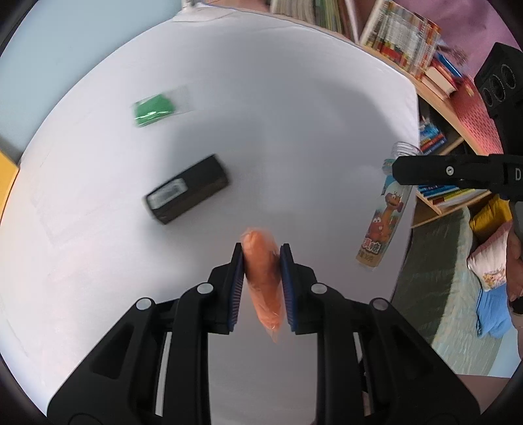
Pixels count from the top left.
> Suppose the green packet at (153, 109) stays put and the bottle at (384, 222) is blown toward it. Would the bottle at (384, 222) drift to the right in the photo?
No
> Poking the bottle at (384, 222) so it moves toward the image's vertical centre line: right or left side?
Right
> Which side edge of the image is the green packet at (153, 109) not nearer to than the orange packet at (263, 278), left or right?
Right
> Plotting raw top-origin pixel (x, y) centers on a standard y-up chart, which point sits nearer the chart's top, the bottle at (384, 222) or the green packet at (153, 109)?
The bottle
